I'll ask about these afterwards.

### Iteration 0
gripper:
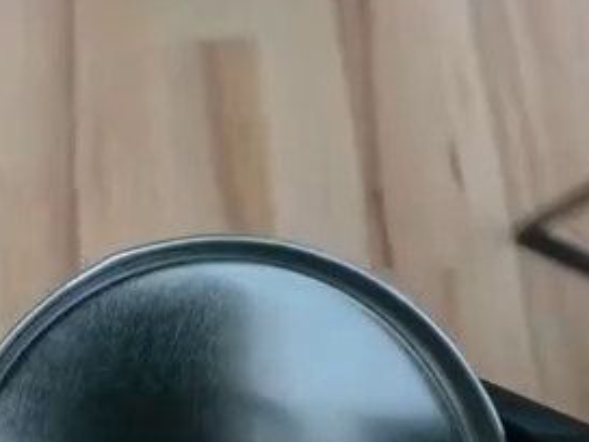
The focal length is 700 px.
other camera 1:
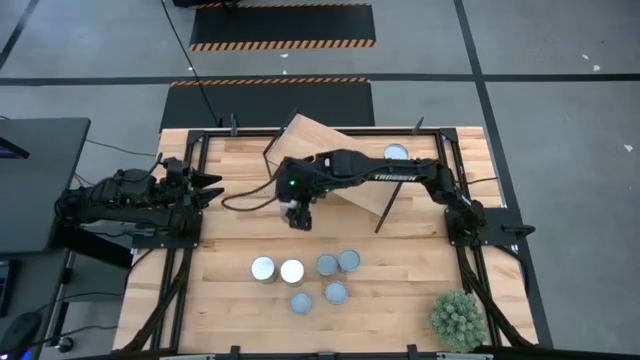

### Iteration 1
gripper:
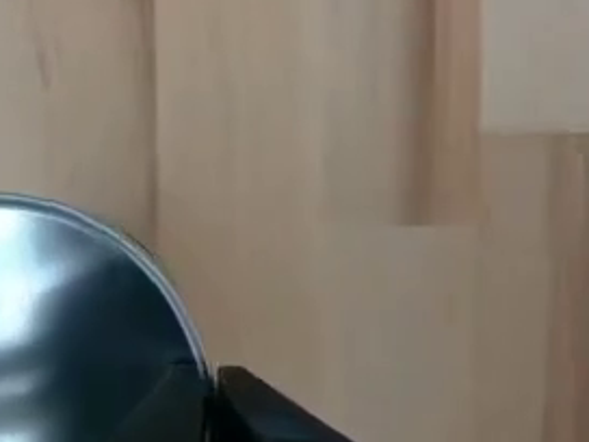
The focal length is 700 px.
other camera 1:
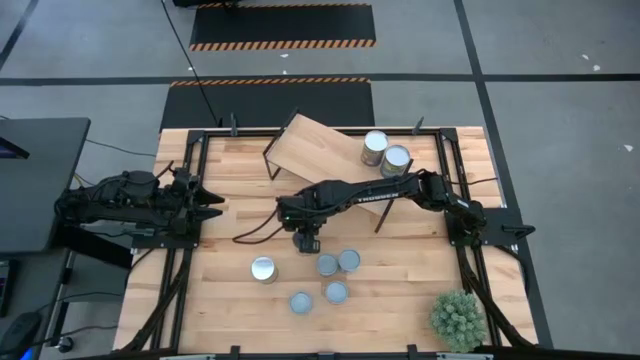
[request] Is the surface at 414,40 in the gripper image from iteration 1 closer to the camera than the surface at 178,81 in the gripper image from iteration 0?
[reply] yes
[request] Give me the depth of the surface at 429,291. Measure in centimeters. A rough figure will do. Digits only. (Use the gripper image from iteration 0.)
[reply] 35
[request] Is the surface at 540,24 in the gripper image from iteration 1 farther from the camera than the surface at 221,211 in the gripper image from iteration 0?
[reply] no
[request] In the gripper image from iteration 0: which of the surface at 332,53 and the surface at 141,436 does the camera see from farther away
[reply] surface at 332,53
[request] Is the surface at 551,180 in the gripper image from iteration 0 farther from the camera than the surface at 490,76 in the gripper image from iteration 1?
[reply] yes
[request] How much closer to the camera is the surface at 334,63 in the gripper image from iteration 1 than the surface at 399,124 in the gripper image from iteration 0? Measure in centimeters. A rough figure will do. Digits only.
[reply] 16
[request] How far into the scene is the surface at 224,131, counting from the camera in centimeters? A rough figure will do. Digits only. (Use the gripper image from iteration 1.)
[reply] 20
